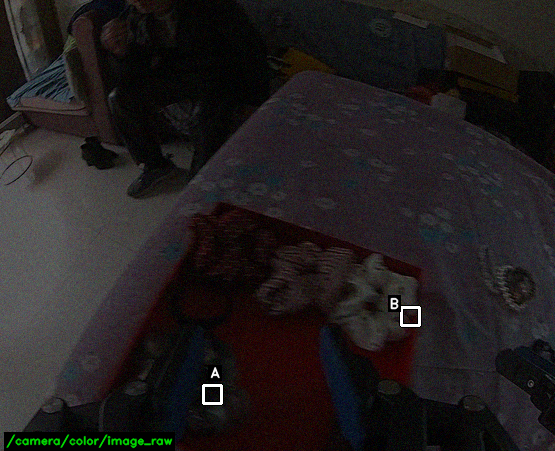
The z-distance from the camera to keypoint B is 25.6 centimeters.
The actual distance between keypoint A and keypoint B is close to 19.4 centimeters.
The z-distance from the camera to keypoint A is 19.8 centimeters.
